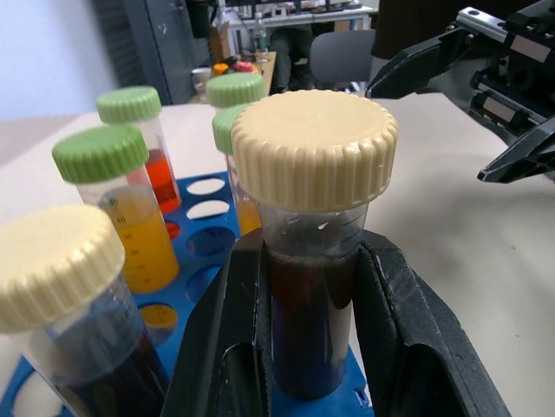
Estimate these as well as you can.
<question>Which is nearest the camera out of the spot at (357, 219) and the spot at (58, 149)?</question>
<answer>Going with the spot at (357, 219).</answer>
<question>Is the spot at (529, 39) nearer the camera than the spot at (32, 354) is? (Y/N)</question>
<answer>N</answer>
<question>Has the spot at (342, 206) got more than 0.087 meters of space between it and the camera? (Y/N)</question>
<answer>N</answer>
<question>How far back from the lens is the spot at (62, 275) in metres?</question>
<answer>The camera is 0.078 meters from the spot at (62, 275).</answer>
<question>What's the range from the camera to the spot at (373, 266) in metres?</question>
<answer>That's 0.075 meters.</answer>
